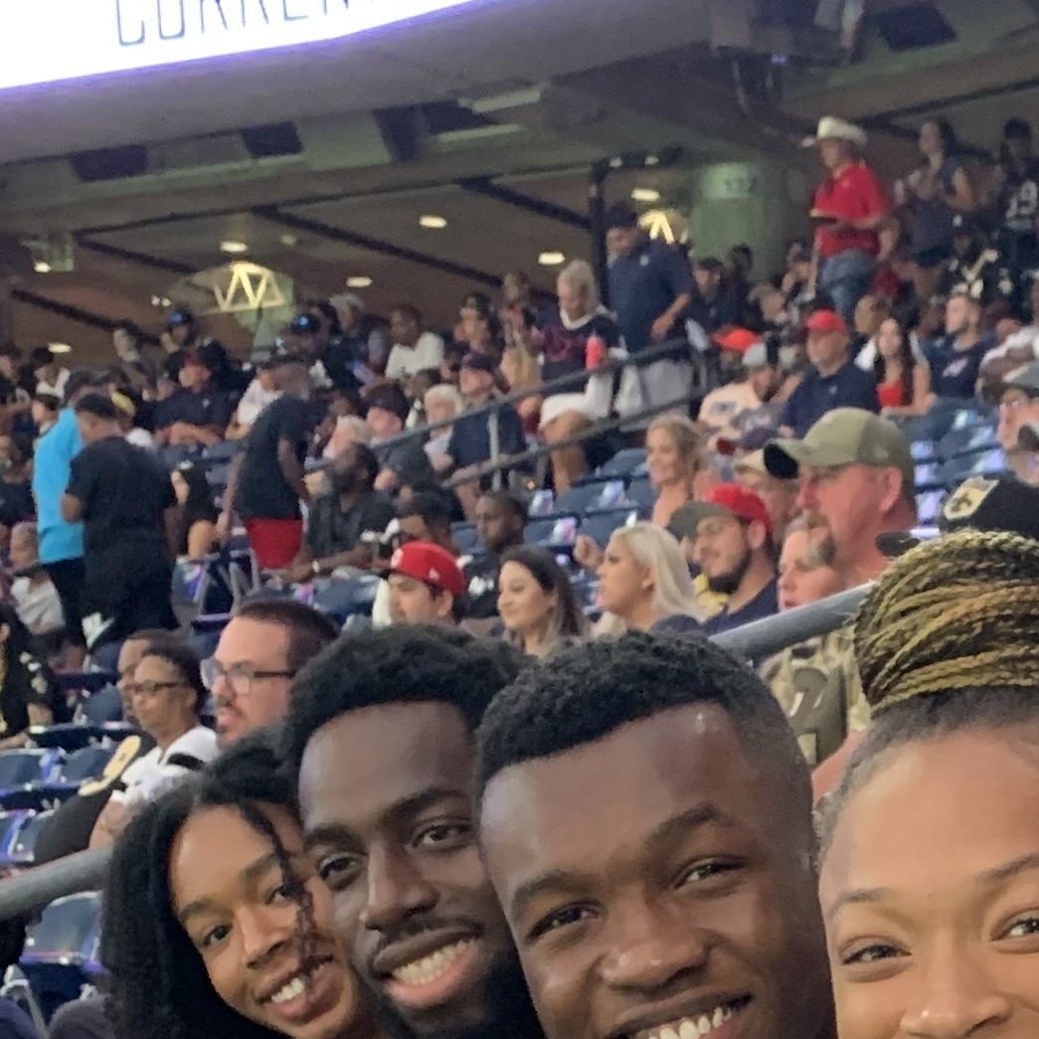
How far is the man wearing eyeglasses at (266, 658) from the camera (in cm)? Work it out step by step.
Edge pixels: (309, 606), (220, 743)
Actual span ≈ 31.3 cm
Span in pixels = sqrt((309 - 220)^2 + (743 - 606)^2) = 163 px
Focal length ≈ 2480 px
Depth = focal length * actual span / span in pixels = 2480 * 31.3 / 163 = 476.2 cm
